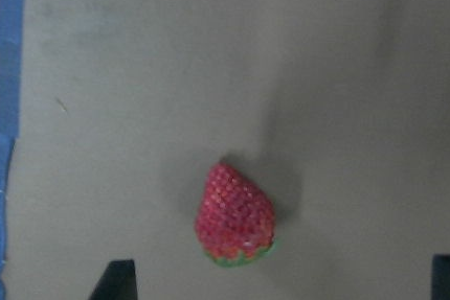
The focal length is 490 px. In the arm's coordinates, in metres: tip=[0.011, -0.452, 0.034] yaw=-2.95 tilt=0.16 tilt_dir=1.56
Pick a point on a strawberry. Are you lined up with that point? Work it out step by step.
Strawberry: pixel (234, 224)
Spot straight below the gripper: (278, 225)
Error right in the picture ≈ -0.016 m
Error up in the picture ≈ 0.006 m
Picture right, in the arm's axes = (cos(yaw), sin(yaw)) = (cos(-2.95), sin(-2.95)) = (-0.982, -0.190)
Picture up, in the arm's axes = (-sin(yaw), cos(yaw)) = (0.190, -0.982)
Move = error right · picture right + error up · picture up = -0.016 · (-0.982, -0.190) + 0.006 · (0.190, -0.982) = (0.017, -0.003) m
Goal = tip + move = (0.011, -0.452) + (0.017, -0.003) = (0.028, -0.455) m
Length of the move = √(0.017² + (-0.003)²) = 0.017 m
Lined up (within 0.02 m)? 0.017 < 0.02, so yes
